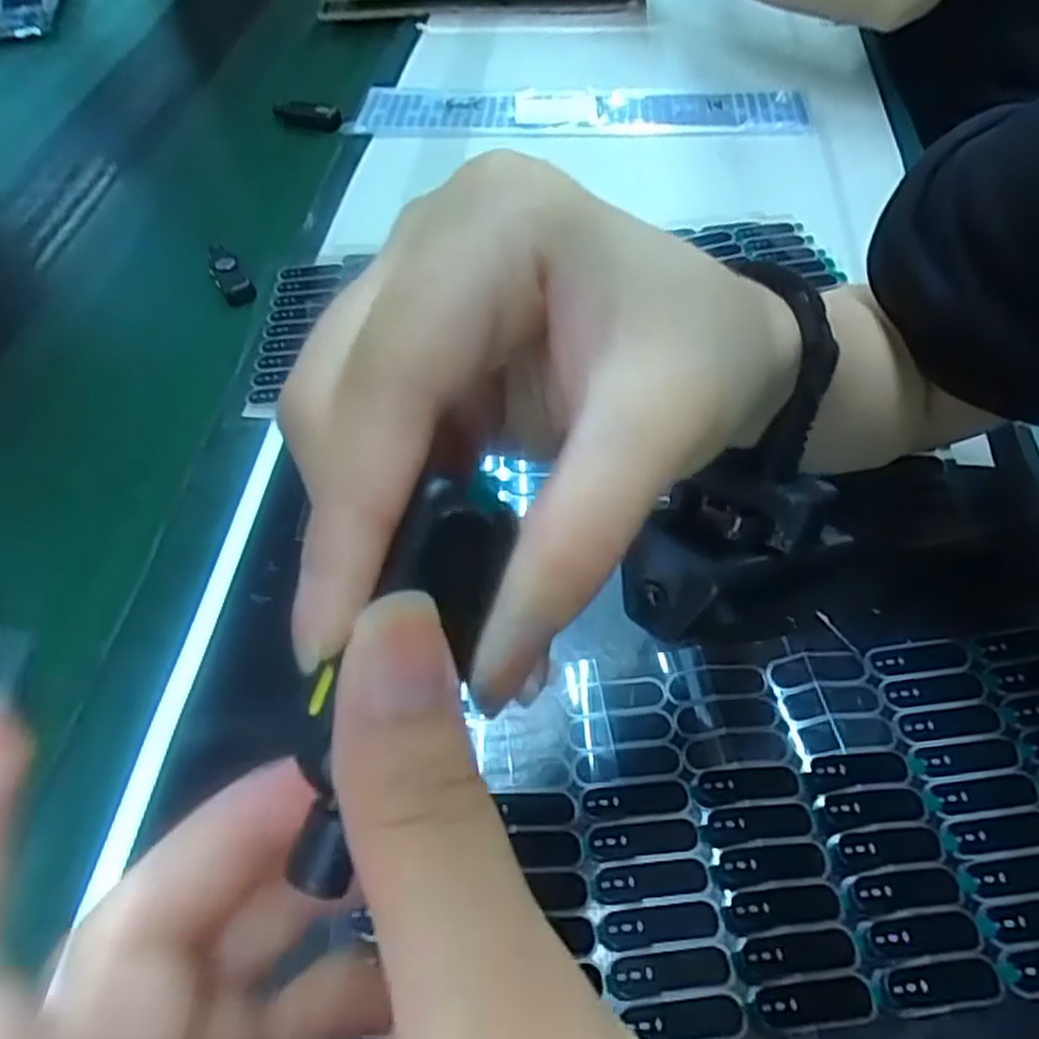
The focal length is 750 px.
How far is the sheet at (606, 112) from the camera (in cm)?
55.4
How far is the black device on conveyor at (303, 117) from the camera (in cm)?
59.4
